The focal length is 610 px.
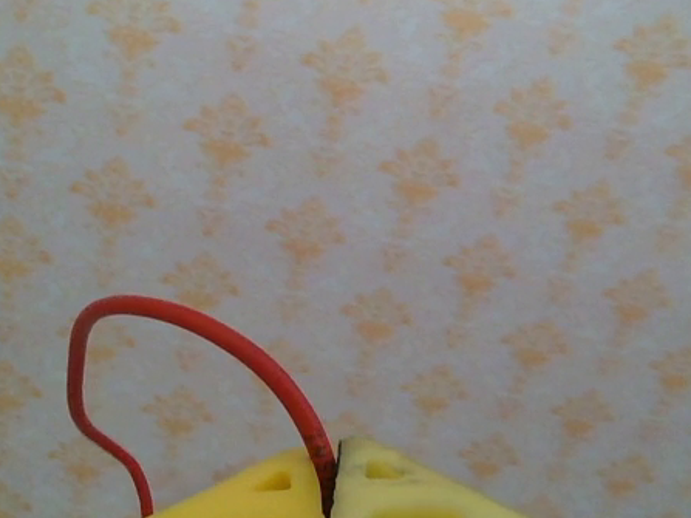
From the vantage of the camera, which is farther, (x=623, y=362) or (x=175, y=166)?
(x=623, y=362)

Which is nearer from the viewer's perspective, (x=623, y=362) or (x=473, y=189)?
(x=473, y=189)

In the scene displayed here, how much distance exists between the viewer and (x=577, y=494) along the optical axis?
0.60 meters

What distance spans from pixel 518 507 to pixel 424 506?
0.59 metres

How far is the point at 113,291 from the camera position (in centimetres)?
46.5

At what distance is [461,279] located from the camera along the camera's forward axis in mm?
493

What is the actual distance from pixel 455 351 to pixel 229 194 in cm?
23.1

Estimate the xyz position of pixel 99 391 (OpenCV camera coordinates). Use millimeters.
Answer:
(-203, 110, 498)

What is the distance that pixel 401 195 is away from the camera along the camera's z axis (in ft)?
1.51

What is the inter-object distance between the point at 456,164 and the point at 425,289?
4.11 inches

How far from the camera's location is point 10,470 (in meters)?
0.52

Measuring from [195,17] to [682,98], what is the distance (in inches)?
14.04

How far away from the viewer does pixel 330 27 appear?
1.339 ft

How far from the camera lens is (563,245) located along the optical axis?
491 mm

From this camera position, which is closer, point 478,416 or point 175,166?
point 175,166

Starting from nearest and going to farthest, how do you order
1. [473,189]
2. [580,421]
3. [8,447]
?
[473,189] → [8,447] → [580,421]

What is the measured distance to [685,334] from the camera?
53.6 cm

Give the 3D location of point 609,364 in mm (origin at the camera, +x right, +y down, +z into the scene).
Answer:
(233, 93, 541)

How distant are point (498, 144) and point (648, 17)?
13.4cm

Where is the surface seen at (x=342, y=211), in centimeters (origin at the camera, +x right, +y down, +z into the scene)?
(-0.2, -3.6, 46.0)

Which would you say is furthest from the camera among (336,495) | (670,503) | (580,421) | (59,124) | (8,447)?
(670,503)

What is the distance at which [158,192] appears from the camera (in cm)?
43.9

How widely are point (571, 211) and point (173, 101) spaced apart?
31.1 centimetres
